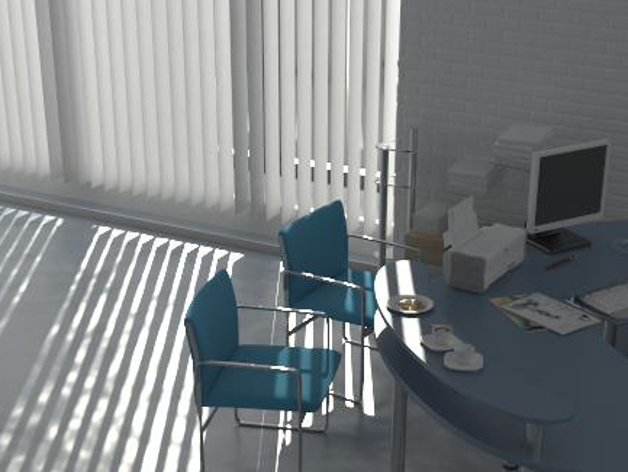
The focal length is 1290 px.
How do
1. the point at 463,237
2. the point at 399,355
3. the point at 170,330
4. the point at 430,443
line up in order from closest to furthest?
the point at 399,355 < the point at 463,237 < the point at 430,443 < the point at 170,330

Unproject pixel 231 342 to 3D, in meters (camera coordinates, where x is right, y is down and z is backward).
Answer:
(-0.33, 0.42, -5.14)

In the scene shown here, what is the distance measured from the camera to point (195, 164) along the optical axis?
7.42 metres

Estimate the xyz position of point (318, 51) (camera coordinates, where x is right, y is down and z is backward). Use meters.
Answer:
(0.02, -0.95, -6.79)

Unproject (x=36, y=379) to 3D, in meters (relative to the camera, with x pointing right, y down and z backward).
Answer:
(-1.25, 0.65, -5.77)

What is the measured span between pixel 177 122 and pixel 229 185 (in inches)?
18.0

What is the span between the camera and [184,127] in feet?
24.4

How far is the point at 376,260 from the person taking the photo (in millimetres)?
7115

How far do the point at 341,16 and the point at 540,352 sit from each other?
9.56 feet

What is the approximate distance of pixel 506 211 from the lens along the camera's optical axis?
6497mm

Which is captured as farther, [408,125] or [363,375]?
[408,125]

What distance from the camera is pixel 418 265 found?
4.67 metres

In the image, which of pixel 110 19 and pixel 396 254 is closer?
pixel 396 254

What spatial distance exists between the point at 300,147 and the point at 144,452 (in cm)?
237

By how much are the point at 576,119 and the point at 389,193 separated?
1167mm

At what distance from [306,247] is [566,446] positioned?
7.14 ft

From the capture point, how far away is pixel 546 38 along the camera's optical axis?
6.13 meters

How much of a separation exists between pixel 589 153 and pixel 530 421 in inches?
70.8

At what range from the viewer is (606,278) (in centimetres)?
493

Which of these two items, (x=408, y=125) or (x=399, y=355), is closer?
(x=399, y=355)

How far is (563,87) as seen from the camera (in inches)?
243

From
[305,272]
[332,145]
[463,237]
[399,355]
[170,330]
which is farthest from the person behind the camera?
[332,145]

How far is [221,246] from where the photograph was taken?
7.32 meters
